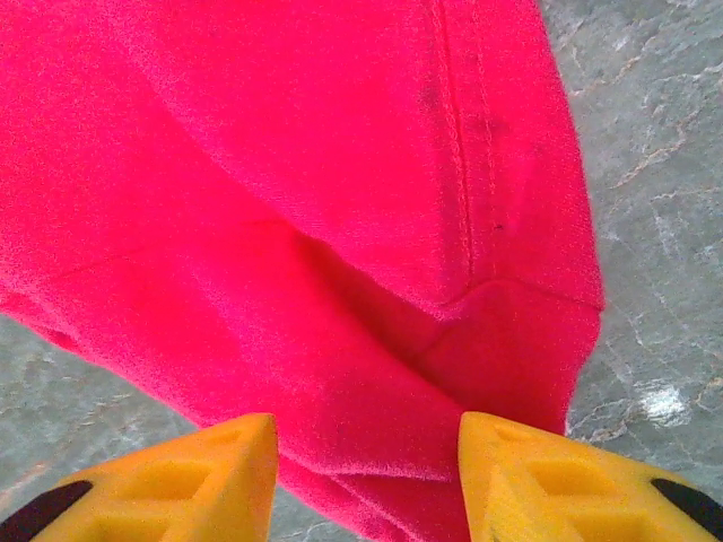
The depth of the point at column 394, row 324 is 5 inches.
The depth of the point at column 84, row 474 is 3 inches.
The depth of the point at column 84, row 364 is 7 inches.
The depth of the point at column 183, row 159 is 5 inches.
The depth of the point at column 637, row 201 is 5 inches.
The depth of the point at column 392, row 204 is 5 inches.
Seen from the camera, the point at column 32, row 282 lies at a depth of 5 inches.
